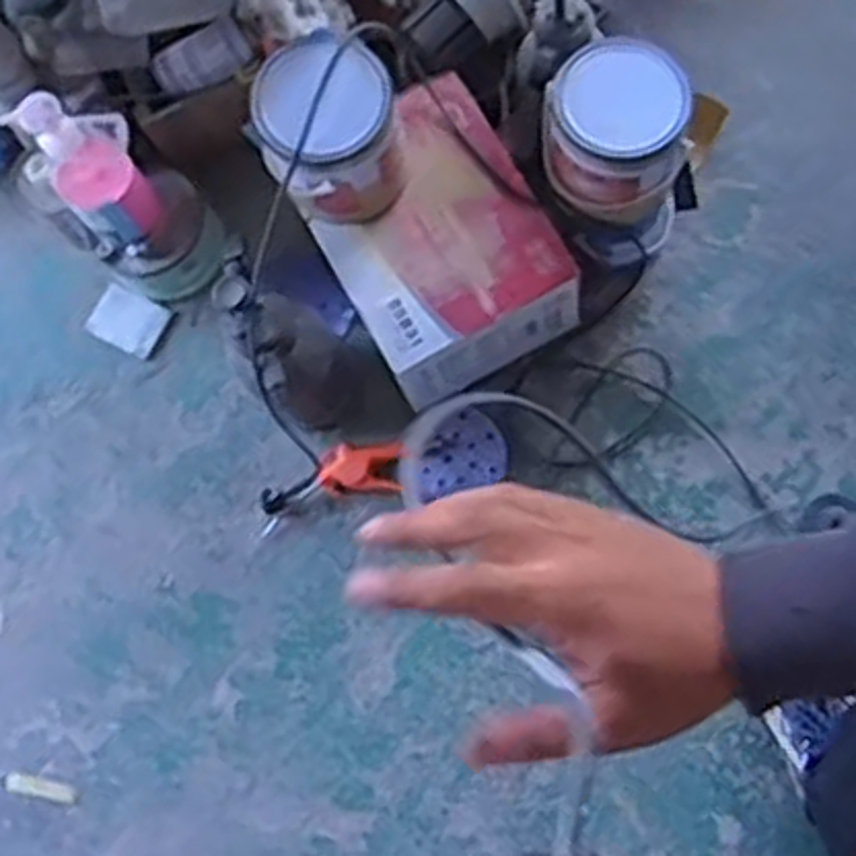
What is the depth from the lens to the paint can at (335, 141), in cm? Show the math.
Edges: (325, 32), (326, 222)
True size across the view: about 21.3 cm
Size in the image = sqrt((326 - 325)^2 + (222 - 32)^2) = 190 px
Focal length: about 1170 px
Distance = focal length * true size / size in the image = 1170 * 21.3 / 190 = 131.2 cm
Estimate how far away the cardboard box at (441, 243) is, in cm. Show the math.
Edges: (397, 97), (541, 347)
True size across the view: about 35.4 cm
Size in the image = sqrt((541 - 397)^2 + (347 - 97)^2) = 289 px
Distance = focal length * true size / size in the image = 1170 * 35.4 / 289 = 143.3 cm
